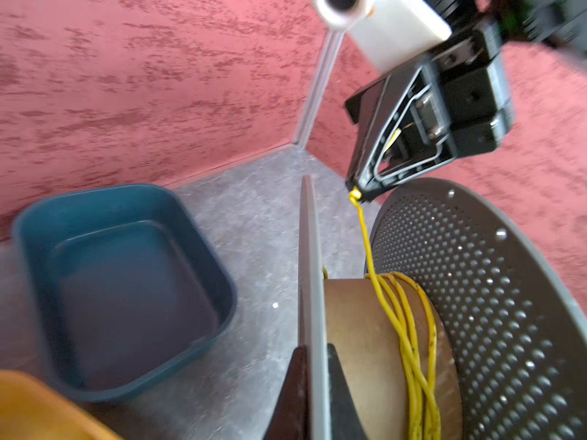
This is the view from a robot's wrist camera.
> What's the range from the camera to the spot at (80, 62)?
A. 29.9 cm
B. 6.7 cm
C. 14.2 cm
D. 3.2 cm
A
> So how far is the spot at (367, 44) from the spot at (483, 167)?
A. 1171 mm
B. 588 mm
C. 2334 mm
B
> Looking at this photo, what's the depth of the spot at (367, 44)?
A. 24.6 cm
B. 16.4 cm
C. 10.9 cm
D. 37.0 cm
B
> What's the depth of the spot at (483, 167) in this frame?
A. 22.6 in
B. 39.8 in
A
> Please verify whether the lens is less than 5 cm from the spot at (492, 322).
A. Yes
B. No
B
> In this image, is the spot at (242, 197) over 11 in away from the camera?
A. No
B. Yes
B
